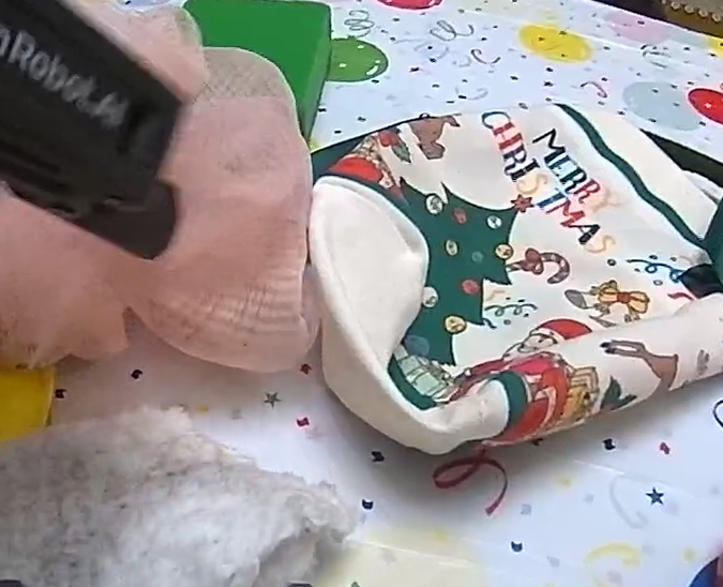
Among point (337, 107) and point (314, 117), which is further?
point (337, 107)

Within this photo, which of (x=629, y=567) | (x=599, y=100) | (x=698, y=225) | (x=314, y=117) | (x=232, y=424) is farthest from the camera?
(x=599, y=100)

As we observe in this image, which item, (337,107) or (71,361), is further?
(337,107)

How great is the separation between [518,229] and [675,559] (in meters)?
0.119

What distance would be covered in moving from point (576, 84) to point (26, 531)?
1.088 feet

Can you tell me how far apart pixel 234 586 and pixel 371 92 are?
262mm

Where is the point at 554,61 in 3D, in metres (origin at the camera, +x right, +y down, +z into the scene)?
(0.104, -0.120, 0.396)

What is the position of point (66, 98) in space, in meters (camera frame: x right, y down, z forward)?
(-0.033, -0.023, 0.086)

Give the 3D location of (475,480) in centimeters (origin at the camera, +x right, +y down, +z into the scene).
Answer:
(3.1, 4.7, 20.4)

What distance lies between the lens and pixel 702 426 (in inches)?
8.83

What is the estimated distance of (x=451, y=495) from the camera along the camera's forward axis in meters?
0.200

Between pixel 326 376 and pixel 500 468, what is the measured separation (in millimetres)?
53

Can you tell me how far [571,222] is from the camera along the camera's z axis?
266 mm

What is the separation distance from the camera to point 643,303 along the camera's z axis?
0.239 m

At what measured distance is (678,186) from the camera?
0.281m

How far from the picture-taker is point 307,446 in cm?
20.8

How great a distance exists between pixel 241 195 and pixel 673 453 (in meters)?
0.141

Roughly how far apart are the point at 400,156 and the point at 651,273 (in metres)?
0.088

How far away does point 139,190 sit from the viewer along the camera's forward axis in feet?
0.331

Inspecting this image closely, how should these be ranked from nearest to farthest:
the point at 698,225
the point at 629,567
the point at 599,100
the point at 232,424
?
the point at 629,567 < the point at 232,424 < the point at 698,225 < the point at 599,100

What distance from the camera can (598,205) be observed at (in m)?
0.270

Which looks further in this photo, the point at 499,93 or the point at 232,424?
the point at 499,93

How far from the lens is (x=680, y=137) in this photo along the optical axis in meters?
0.352
